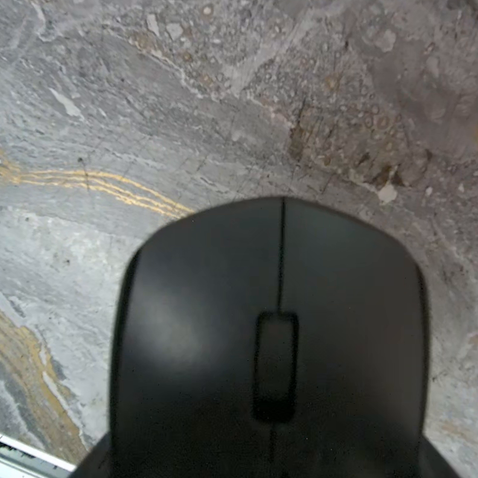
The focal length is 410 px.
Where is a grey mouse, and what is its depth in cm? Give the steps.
Location: (321, 390)
Edges: (110, 388), (426, 394)
Size in pixels = √((426 − 110)² + (394 − 388)²) = 316 px
Real size ≈ 5.8 cm
Distance from the camera = focal length × real size ÷ size in pixels = 410 × 5.8 ÷ 316 = 7.5 cm
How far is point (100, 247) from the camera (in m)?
0.14
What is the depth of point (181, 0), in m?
0.13
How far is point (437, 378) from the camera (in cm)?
15.1
